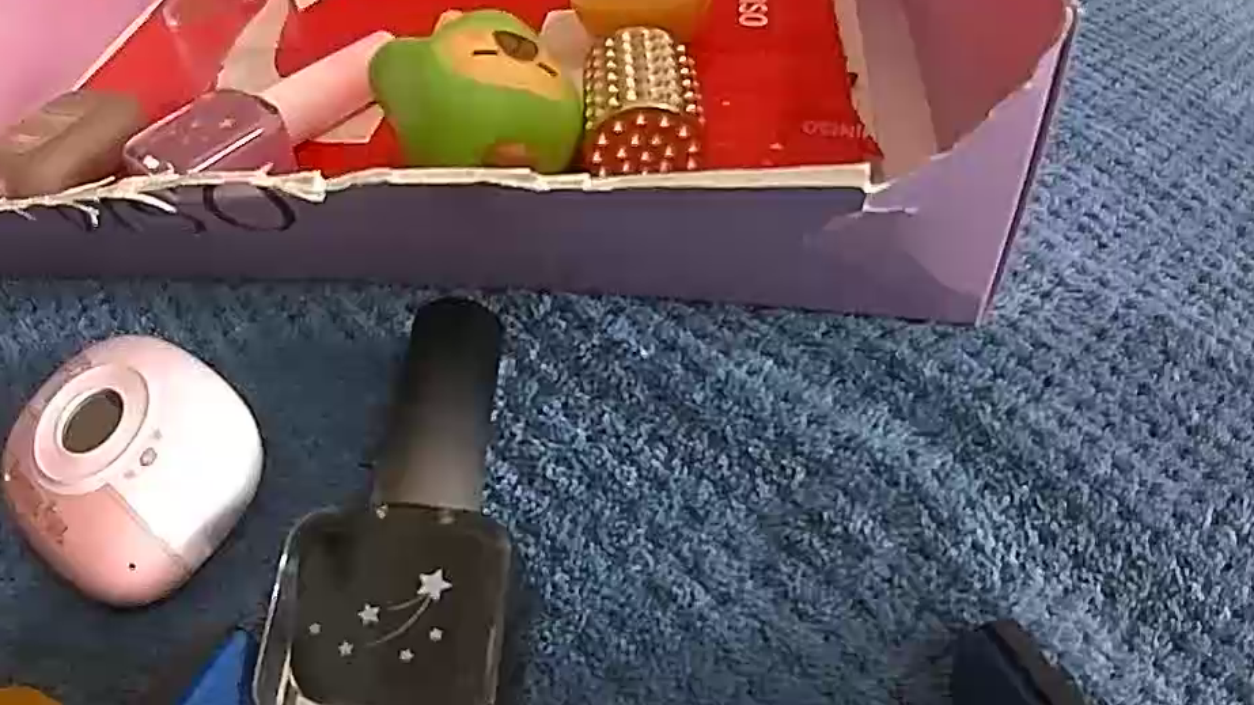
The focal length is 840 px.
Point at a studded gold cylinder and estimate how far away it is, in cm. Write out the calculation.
Pixel: (639, 75)
Edges: (586, 100), (700, 100)
Span in the image = 700 − 586 = 114 px
Real span ≈ 2.3 cm
Distance = focal length × real span ÷ span in the image = 840 × 2.3 ÷ 114 = 16.9 cm
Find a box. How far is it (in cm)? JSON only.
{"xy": [962, 8], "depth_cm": 15.7}
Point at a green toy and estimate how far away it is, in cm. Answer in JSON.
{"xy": [472, 94], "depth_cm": 15.3}
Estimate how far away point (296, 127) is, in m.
0.191
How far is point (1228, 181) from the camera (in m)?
0.172
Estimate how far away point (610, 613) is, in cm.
12.2
